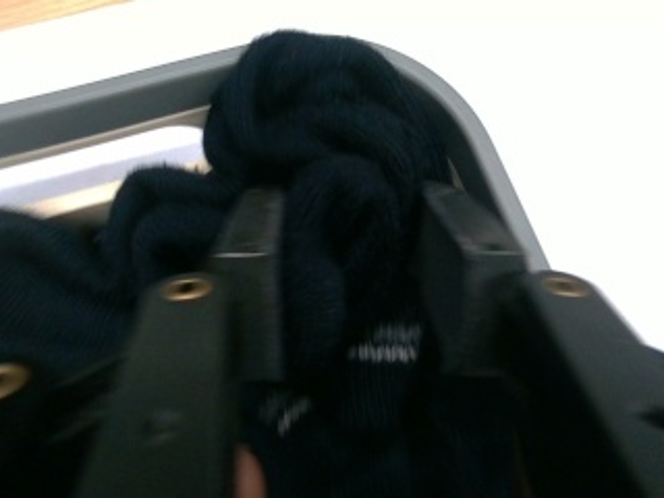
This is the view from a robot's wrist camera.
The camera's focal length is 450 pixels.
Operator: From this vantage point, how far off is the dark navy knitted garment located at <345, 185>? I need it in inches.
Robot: The depth is 4.2 inches.
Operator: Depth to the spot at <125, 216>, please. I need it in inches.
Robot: Looks like 4.9 inches.
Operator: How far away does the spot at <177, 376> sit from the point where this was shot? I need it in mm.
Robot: 61 millimetres from the camera.
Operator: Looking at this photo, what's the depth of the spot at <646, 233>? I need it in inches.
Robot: Its depth is about 7.1 inches.
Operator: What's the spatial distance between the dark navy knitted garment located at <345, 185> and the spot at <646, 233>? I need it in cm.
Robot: Straight line: 14.5 centimetres.
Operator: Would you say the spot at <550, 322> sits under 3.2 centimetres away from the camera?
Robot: No.
